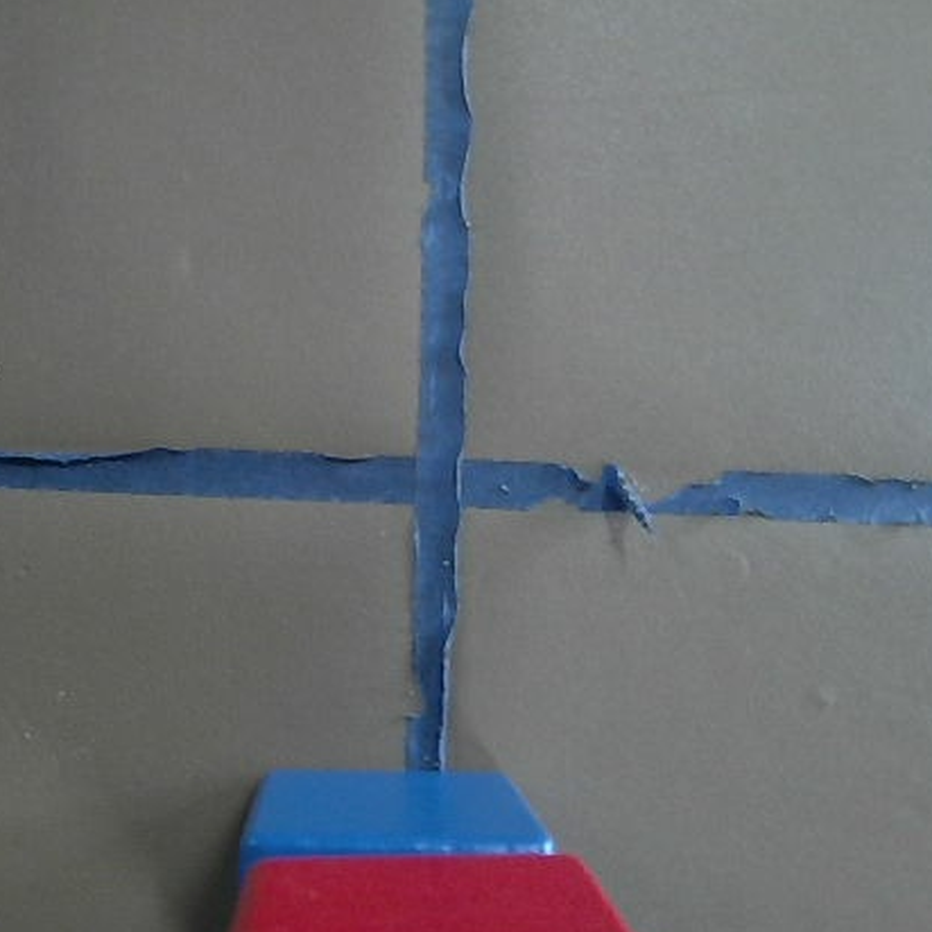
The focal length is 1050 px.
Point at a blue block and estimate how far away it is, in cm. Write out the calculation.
Position in the image: (311, 815)
Endpoints: (248, 824), (528, 803)
Apparent size = √((528 − 248)² + (824 − 803)²) = 281 px
Physical size ≈ 5.0 cm
Depth = focal length × physical size / apparent size = 1050 × 5.0 / 281 = 18.7 cm
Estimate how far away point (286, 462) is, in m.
0.214
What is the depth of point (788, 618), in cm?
21.6
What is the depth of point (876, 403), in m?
0.218
